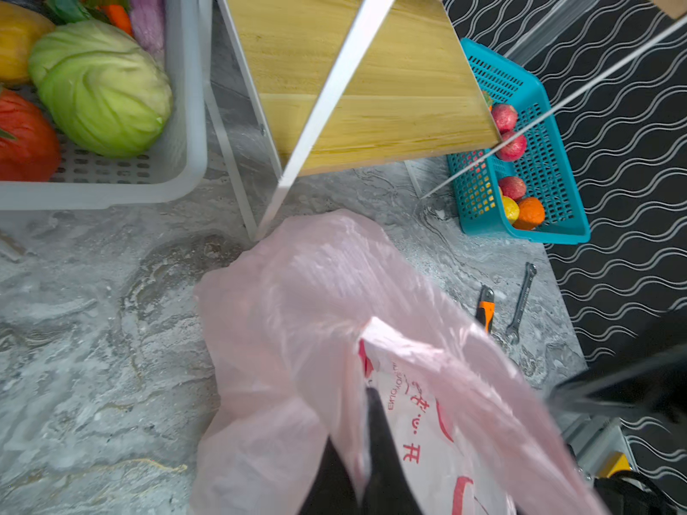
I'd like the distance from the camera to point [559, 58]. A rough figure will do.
about 23 in
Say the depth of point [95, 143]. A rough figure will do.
about 10 in
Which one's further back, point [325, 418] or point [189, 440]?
point [189, 440]
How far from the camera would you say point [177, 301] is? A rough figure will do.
about 12 in
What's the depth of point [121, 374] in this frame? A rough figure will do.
about 11 in
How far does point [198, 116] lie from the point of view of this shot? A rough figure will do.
about 10 in
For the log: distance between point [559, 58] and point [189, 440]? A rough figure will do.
about 35 in
